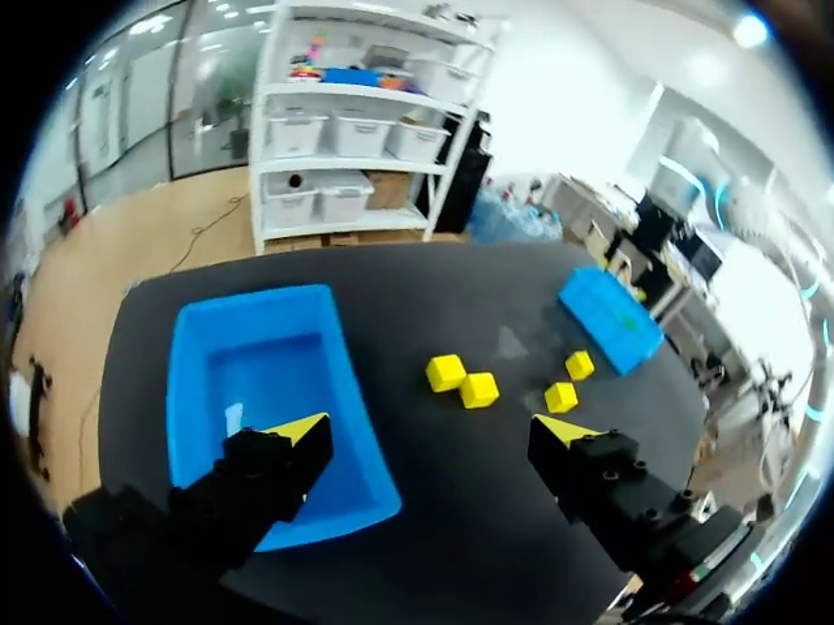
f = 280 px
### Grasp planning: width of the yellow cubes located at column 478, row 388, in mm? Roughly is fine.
44

